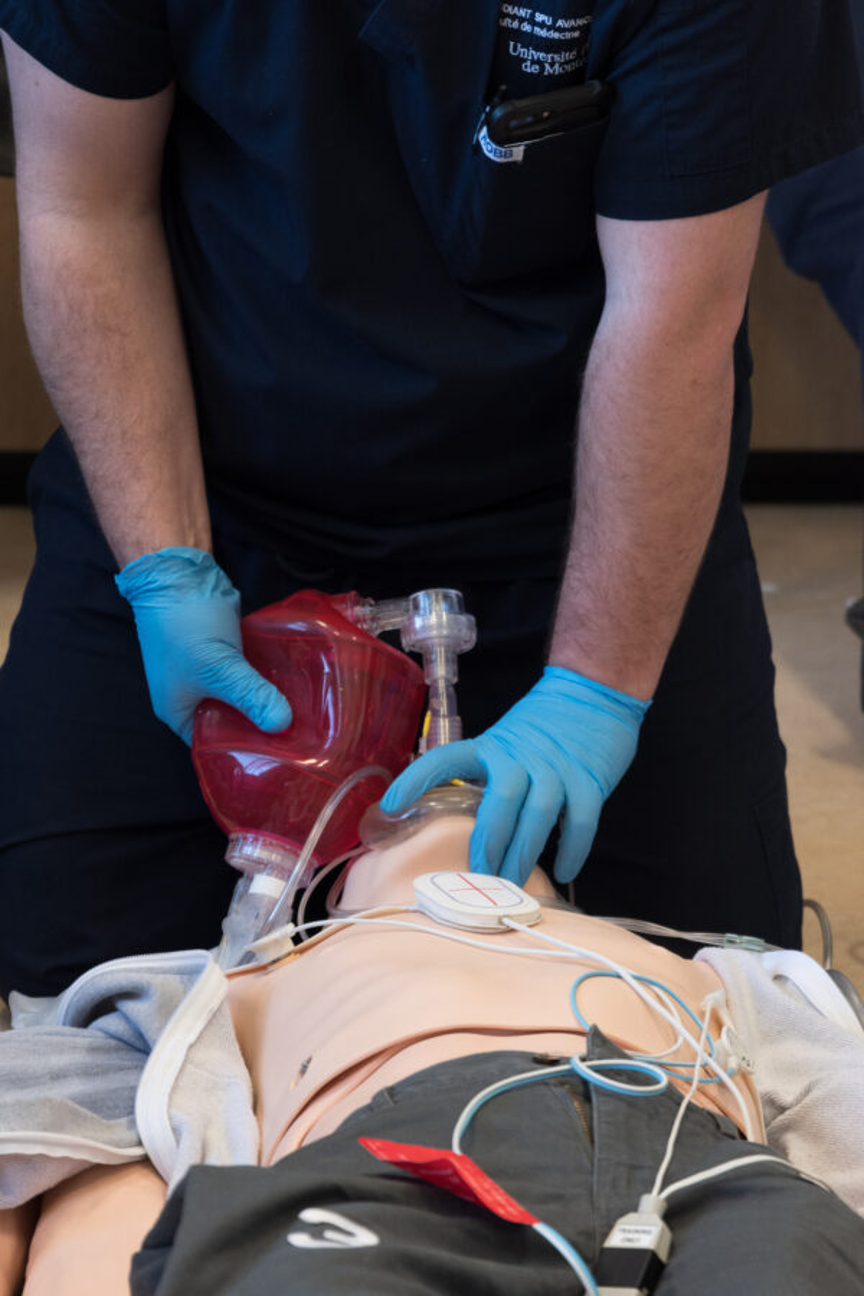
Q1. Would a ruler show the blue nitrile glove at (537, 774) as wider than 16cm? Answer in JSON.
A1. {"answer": false}

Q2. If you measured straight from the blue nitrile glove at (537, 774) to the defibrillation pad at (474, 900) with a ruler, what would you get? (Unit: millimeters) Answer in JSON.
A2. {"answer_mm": 195}

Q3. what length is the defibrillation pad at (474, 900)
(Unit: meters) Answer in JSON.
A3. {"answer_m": 0.078}

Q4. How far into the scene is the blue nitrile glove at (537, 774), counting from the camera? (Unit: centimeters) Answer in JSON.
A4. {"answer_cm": 156.8}

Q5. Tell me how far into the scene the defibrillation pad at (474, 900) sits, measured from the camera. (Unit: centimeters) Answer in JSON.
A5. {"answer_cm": 139.2}

